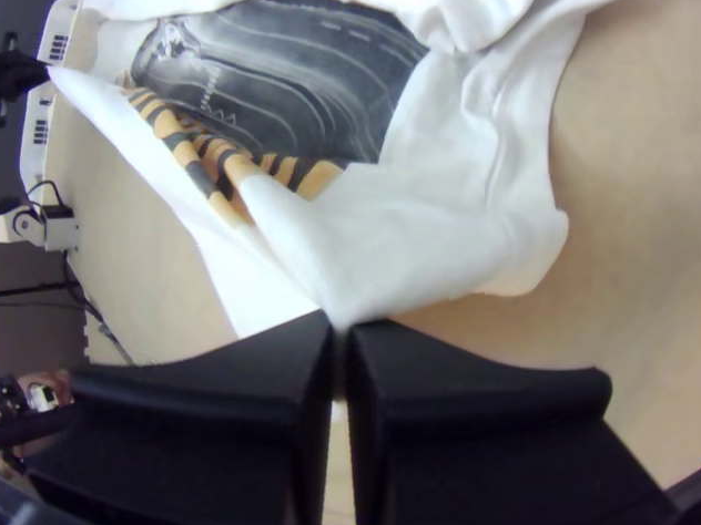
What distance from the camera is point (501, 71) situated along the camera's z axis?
0.503 ft

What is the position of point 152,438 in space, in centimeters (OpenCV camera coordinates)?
(-2.4, 2.2, 3.9)

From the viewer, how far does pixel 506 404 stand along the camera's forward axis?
0.129 ft

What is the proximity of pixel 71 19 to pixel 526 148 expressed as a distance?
1.258m

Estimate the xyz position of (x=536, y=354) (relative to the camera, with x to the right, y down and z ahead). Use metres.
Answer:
(0.101, 0.053, 0.187)

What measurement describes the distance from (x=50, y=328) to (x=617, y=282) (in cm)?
170.4

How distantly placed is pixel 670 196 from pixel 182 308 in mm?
396

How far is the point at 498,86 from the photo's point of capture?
6.23 inches

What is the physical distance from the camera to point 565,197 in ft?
0.547

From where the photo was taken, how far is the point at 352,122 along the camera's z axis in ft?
0.709

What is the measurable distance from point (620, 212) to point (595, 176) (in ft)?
0.074

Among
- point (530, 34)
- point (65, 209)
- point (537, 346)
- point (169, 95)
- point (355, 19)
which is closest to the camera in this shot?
point (530, 34)

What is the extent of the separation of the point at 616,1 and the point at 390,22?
0.137 meters

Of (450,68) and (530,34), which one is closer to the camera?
(530,34)

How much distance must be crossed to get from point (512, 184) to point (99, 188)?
510 millimetres

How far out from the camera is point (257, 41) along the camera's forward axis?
0.254 m

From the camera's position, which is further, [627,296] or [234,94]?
[234,94]

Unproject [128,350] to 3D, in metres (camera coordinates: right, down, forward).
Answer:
(-0.301, 0.130, 0.450)

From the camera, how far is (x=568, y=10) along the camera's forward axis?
12.2cm

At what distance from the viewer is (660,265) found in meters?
0.145

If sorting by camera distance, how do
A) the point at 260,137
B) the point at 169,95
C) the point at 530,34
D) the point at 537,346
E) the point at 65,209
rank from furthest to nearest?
the point at 65,209
the point at 169,95
the point at 260,137
the point at 537,346
the point at 530,34

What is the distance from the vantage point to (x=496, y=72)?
0.507 ft

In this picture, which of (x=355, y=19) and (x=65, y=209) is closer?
(x=355, y=19)
